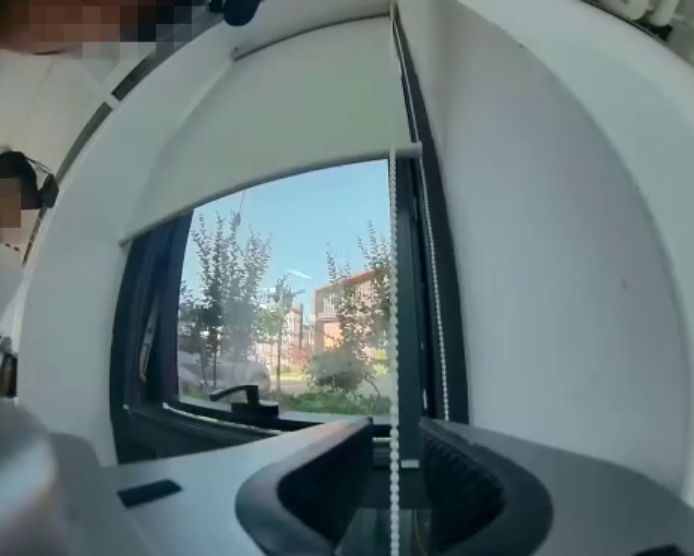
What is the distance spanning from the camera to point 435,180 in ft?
0.99

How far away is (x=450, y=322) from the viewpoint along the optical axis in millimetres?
231

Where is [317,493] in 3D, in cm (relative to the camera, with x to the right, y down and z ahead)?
(-1.3, 6.8, 5.5)

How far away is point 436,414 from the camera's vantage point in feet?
0.76

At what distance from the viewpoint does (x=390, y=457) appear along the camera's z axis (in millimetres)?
222

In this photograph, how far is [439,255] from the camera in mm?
261

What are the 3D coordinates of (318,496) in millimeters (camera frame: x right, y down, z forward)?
(-13, 70, 55)

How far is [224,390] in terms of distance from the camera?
369 millimetres

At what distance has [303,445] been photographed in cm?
6.3

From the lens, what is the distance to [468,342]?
0.683 feet

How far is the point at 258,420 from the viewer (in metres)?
0.40
